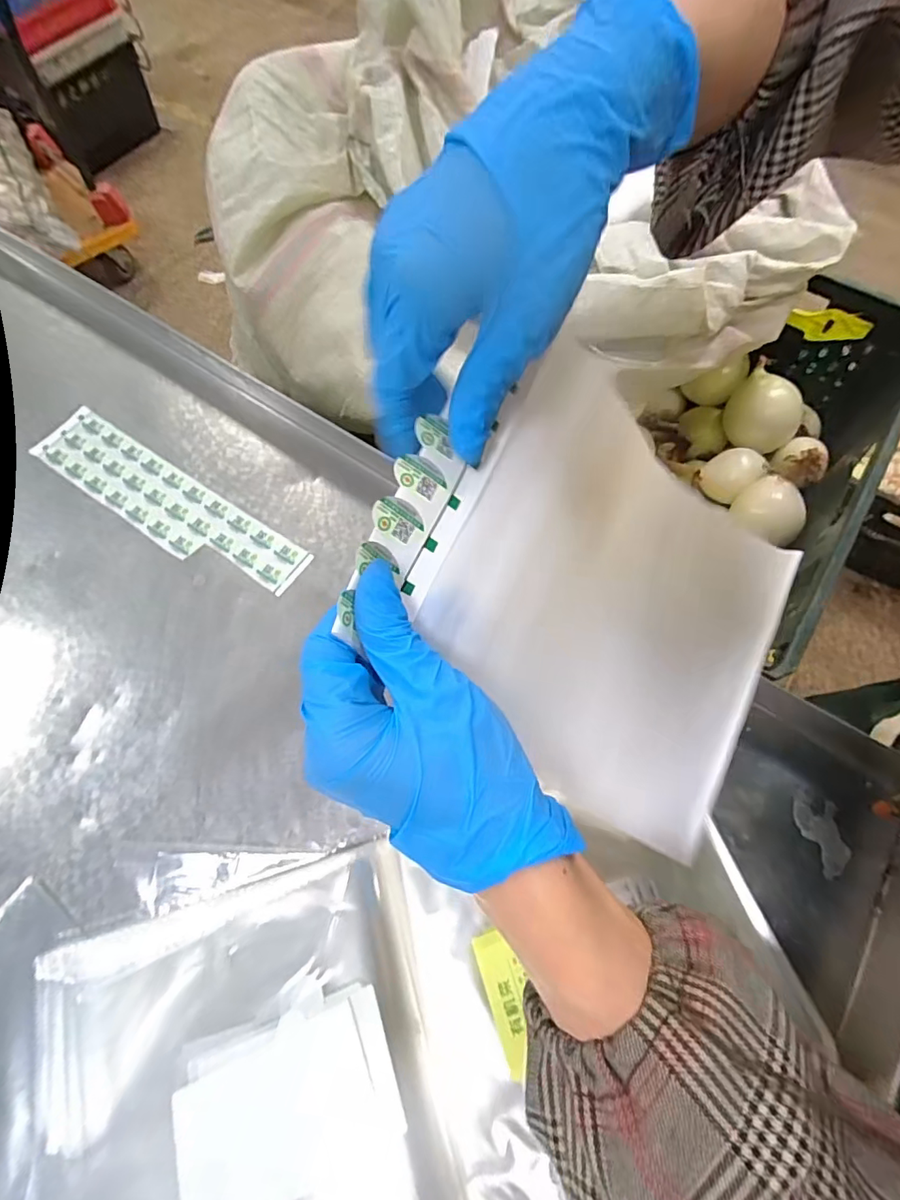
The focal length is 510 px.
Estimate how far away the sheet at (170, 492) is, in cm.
44.7
